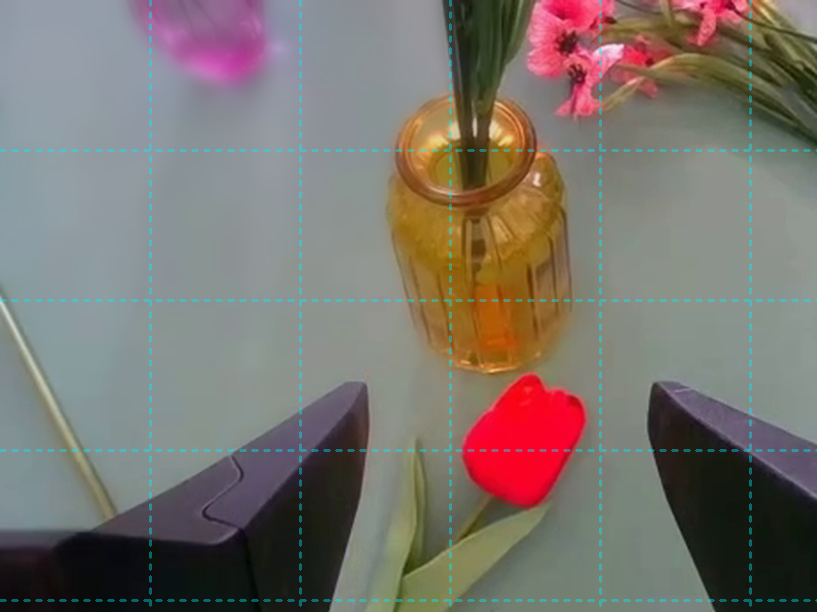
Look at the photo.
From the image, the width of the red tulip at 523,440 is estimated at 1.4in.
